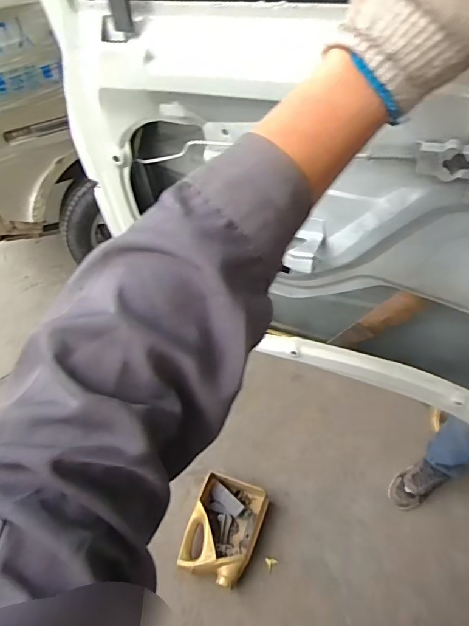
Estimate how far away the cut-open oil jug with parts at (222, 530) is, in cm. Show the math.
Endpoints: (255, 485), (219, 585)
Actual size: about 32.5 cm
Size in the image = sqrt((255 - 219)^2 + (585 - 485)^2) = 106 px
Focal length: about 460 px
Depth = focal length * actual size / size in the image = 460 * 32.5 / 106 = 141.0 cm
